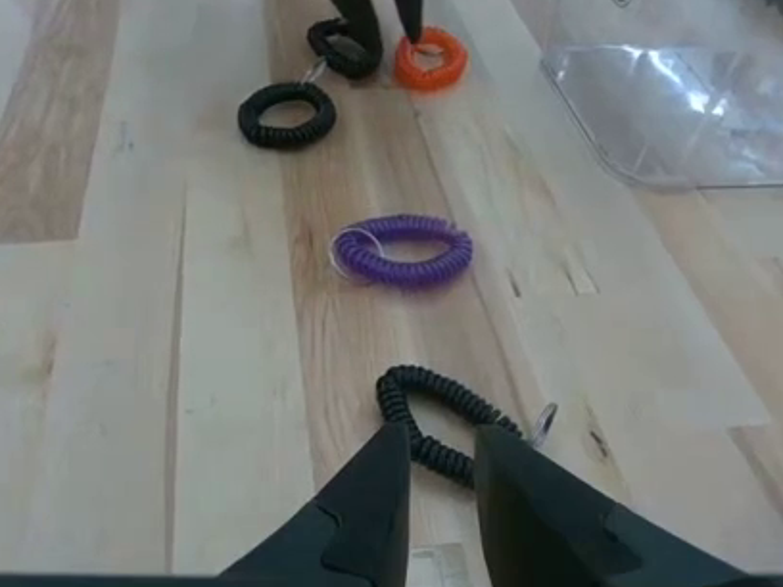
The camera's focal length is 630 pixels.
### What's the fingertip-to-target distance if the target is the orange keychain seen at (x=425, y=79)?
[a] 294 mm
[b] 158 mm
a

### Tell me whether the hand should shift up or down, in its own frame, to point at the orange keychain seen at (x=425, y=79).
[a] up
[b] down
a

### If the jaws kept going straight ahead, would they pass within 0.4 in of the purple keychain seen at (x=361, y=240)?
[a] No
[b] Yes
a

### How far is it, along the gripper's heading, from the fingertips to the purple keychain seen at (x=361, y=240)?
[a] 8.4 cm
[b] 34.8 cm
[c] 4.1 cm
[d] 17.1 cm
d

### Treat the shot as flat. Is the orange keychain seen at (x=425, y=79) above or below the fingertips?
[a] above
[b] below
a

